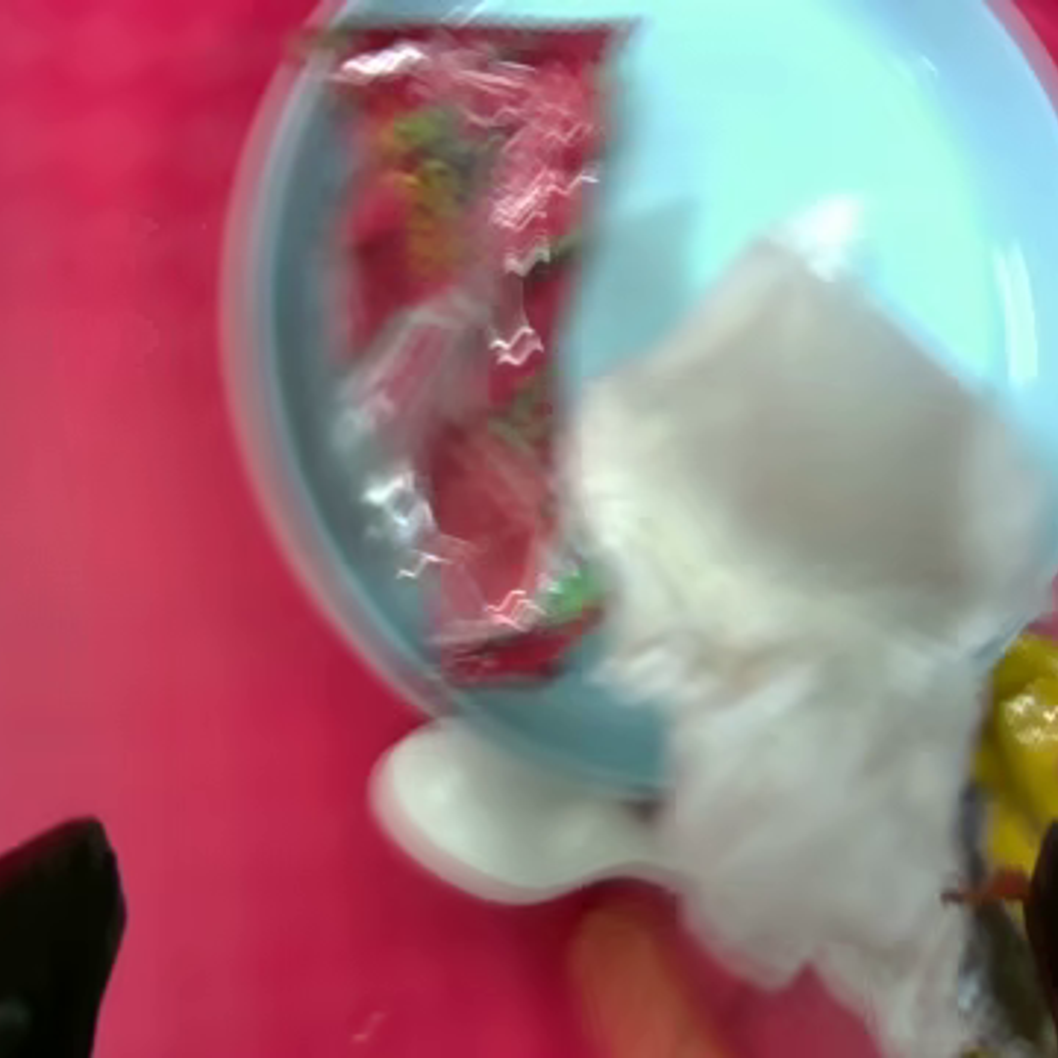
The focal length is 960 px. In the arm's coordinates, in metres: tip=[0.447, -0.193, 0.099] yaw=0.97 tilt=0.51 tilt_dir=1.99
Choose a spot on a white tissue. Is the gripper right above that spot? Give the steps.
White tissue: pixel (806, 495)
Going straight down, the gripper lands at: (452, 705)
Error right in the picture ≈ 0.056 m
Error up in the picture ≈ 0.039 m
Picture right, in the arm's axes = (cos(yaw), sin(yaw)) = (cos(0.97), sin(0.97)) = (0.565, 0.825)
Picture up, in the arm's axes = (-sin(yaw), cos(yaw)) = (-0.825, 0.565)
Move = error right · picture right + error up · picture up = 0.056 · (0.565, 0.825) + 0.039 · (-0.825, 0.565) = (-0.001, 0.068) m
New position = tip + move = (0.447, -0.193) + (-0.001, 0.068) = (0.446, -0.125) m
Length of the move = √((-0.001)² + 0.068²) = 0.068 m
Lined up (within 0.02 m)? 0.068 ≥ 0.02, so no
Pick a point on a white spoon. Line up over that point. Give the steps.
White spoon: pixel (512, 833)
Going straight down, the gripper lands at: (452, 705)
Error right in the picture ≈ 0.015 m
Error up in the picture ≈ -0.029 m
Picture right, in the arm's axes = (cos(yaw), sin(yaw)) = (cos(0.97), sin(0.97)) = (0.565, 0.825)
Picture up, in the arm's axes = (-sin(yaw), cos(yaw)) = (-0.825, 0.565)
Move = error right · picture right + error up · picture up = 0.015 · (0.565, 0.825) + (-0.029) · (-0.825, 0.565) = (0.032, -0.004) m
New position = tip + move = (0.447, -0.193) + (0.032, -0.004) = (0.479, -0.197) m
Length of the move = √(0.032² + (-0.004)²) = 0.032 m
Lined up already (within 0.02 m)? 0.032 ≥ 0.02, so no
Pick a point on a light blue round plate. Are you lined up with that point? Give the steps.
Light blue round plate: pixel (800, 101)
Going straight down, the gripper lands at: (452, 705)
Error right in the picture ≈ 0.078 m
Error up in the picture ≈ 0.126 m
Picture right, in the arm's axes = (cos(yaw), sin(yaw)) = (cos(0.97), sin(0.97)) = (0.565, 0.825)
Picture up, in the arm's axes = (-sin(yaw), cos(yaw)) = (-0.825, 0.565)
Move = error right · picture right + error up · picture up = 0.078 · (0.565, 0.825) + 0.126 · (-0.825, 0.565) = (-0.060, 0.136) m
New position = tip + move = (0.447, -0.193) + (-0.060, 0.136) = (0.387, -0.057) m
Length of the move = √((-0.060)² + 0.136²) = 0.149 m
Lined up (within 0.02 m)? 0.149 ≥ 0.02, so no
